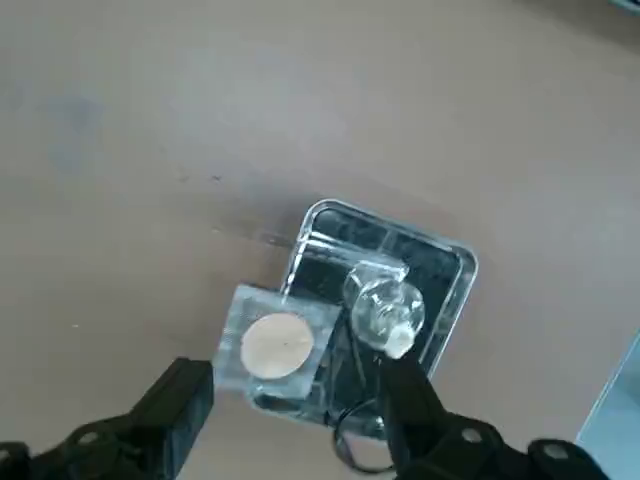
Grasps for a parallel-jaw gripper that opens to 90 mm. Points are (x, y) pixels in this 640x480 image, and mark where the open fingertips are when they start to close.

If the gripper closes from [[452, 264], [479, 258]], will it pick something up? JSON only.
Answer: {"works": true}

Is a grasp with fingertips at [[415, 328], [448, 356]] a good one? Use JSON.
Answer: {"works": false, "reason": "off_balance"}

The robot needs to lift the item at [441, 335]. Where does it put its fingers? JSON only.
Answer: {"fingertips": [[417, 243], [424, 222]]}

